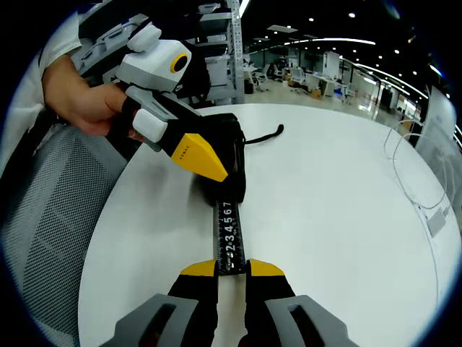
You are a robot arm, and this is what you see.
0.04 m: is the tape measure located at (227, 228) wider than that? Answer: No.
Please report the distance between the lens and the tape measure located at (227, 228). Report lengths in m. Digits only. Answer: 0.132
